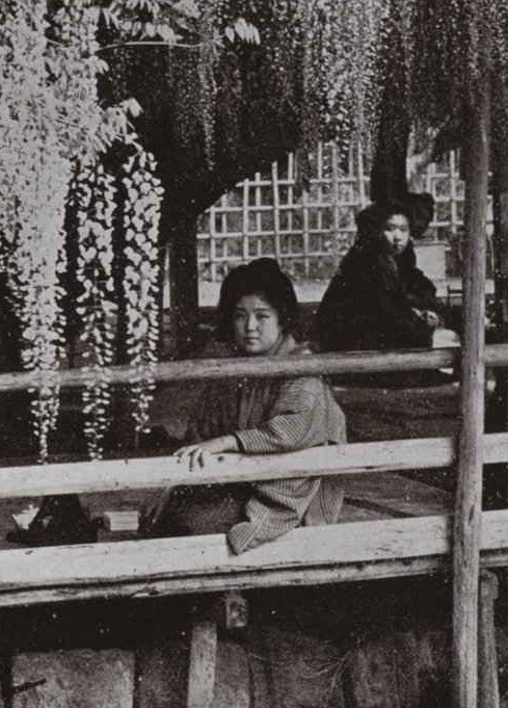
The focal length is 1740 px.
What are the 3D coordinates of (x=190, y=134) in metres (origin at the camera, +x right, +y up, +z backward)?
(-0.28, 0.98, -7.77)

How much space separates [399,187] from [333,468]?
162 inches

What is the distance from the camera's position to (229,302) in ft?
20.6

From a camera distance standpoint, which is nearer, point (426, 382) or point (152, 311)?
point (152, 311)

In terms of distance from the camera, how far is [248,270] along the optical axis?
245 inches

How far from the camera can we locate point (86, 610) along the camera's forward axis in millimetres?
6646

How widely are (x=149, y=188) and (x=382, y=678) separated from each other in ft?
9.02

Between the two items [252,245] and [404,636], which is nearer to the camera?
[404,636]

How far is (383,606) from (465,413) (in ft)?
3.70

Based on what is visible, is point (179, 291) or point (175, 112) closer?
point (175, 112)

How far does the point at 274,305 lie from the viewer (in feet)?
20.5

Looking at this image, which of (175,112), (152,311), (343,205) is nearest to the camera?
(152,311)

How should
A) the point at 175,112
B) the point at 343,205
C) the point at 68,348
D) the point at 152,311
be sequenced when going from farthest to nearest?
the point at 343,205 > the point at 68,348 > the point at 175,112 > the point at 152,311

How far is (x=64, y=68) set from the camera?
500 cm

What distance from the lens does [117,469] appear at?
234 inches

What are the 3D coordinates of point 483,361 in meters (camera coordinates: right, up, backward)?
(0.81, -0.03, -6.19)

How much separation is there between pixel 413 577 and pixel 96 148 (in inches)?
102

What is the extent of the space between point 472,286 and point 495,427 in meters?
1.50

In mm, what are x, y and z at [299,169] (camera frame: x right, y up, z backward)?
(196, 787, -7439)

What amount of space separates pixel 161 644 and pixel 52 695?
0.47m

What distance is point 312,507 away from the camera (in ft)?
21.2

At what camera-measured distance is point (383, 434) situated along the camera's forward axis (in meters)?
9.10

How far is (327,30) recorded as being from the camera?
5776 millimetres
